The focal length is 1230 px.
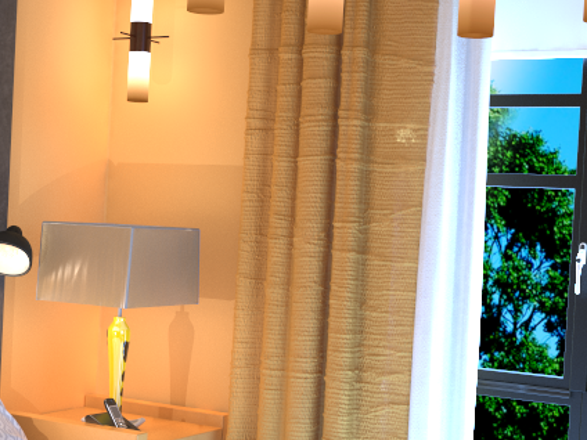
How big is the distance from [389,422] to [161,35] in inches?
74.3

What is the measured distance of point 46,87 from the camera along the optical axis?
4.88 m

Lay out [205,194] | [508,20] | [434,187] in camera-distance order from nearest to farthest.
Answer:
[434,187]
[508,20]
[205,194]

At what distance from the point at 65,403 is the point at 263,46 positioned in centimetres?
170

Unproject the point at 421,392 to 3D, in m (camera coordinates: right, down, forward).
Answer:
(0.45, 0.62, 4.41)

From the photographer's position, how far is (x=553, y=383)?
15.2 ft

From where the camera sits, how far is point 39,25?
4.82m

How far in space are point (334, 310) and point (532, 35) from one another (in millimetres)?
1262

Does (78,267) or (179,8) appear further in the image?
(179,8)

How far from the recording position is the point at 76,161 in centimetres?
508

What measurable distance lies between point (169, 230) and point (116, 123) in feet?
2.80

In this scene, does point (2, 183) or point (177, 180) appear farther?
point (177, 180)

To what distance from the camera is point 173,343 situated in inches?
201

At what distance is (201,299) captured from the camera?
198 inches

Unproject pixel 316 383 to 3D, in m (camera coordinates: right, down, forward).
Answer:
(0.08, 0.61, 4.60)

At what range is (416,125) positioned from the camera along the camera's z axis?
446 centimetres

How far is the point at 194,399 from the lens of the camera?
5.04m

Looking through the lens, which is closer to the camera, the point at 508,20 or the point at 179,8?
the point at 508,20

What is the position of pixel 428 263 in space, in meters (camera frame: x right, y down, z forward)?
(0.48, 0.16, 4.42)

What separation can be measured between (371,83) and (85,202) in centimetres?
137

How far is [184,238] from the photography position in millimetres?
4692

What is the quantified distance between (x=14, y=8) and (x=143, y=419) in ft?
5.40

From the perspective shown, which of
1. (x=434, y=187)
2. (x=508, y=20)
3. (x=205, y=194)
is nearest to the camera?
(x=434, y=187)
